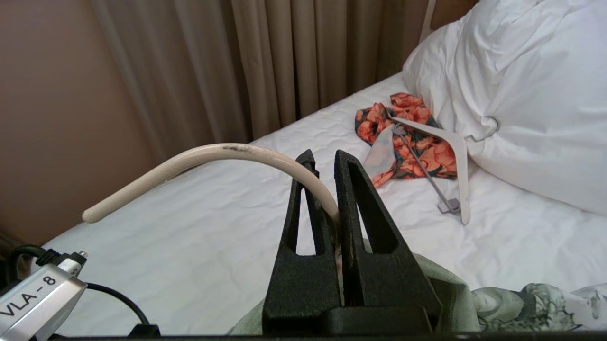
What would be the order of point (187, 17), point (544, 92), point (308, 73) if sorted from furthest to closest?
point (308, 73) > point (187, 17) > point (544, 92)

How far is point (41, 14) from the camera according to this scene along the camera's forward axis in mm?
1173

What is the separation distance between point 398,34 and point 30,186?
217.1 cm

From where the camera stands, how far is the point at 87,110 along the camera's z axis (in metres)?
1.394

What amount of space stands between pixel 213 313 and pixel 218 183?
1.278 feet

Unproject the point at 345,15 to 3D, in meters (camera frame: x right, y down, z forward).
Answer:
(0.241, -0.921, 1.793)

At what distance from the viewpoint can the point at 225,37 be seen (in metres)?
1.587

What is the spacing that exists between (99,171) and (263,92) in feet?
3.063

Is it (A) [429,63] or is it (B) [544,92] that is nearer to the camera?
(B) [544,92]

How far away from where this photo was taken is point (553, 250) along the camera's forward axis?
0.662 metres

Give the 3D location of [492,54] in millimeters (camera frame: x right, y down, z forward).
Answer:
(517, -324, 833)

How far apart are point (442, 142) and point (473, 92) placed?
16.8 cm

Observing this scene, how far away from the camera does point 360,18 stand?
183.7cm

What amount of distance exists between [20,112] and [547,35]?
1.877 m

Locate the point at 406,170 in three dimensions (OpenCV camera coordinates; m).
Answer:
(0.292, -0.002, 0.874)

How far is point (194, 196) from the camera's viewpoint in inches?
33.19

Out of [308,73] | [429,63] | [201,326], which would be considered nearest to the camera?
[201,326]

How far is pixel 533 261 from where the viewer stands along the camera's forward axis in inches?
25.33

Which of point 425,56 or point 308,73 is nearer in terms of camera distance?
point 425,56

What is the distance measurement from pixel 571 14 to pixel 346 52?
1.296 metres

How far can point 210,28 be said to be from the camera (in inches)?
60.63

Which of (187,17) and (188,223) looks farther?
(187,17)

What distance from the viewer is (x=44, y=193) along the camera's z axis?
1.415 meters
